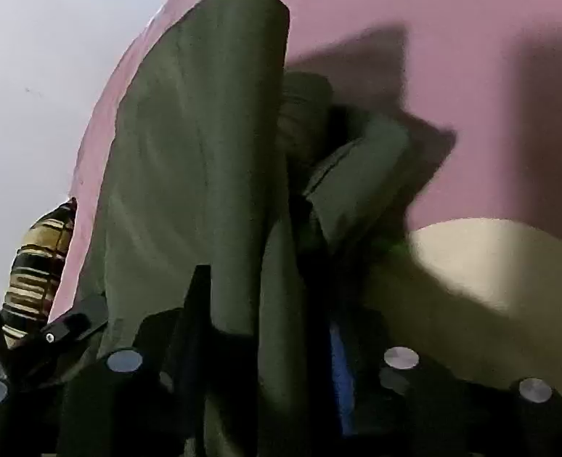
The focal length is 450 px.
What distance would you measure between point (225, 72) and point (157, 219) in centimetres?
6.0

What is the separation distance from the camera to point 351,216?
0.125 meters

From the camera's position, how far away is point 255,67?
115 mm

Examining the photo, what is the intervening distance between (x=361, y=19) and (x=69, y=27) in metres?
1.009

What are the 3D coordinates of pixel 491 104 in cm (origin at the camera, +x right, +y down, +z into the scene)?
(5.7, -3.2, 11.0)

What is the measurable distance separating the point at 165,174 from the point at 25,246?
3.015 ft

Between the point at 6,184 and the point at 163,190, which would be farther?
the point at 6,184

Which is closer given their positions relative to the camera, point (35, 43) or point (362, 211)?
point (362, 211)

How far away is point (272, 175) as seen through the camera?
115 mm

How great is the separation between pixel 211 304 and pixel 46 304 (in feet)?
2.767

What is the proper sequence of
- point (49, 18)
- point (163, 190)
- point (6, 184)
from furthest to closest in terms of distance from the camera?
point (6, 184) > point (49, 18) > point (163, 190)

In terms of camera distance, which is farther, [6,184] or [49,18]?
[6,184]

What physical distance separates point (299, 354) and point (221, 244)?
3.3 cm

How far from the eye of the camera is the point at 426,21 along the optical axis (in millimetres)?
137

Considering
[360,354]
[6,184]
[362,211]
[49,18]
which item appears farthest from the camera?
[6,184]

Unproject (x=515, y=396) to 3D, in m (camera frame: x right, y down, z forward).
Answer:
(0.044, 0.034, 0.075)

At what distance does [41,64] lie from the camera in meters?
1.068

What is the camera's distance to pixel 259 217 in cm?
11.0

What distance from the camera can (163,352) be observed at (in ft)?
0.301

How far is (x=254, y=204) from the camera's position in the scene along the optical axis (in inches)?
4.32

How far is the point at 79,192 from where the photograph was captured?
0.865m

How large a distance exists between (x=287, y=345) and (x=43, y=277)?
881 mm

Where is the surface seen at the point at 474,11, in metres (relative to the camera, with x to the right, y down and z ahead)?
(0.060, -0.064, 0.118)
